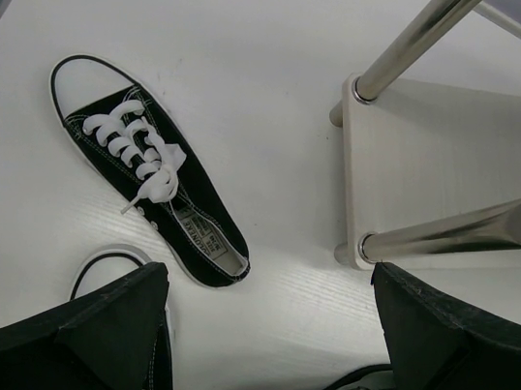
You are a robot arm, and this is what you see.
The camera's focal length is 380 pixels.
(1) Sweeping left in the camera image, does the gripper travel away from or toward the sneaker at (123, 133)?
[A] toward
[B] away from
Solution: A
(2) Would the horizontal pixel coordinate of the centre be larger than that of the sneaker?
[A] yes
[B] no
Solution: A
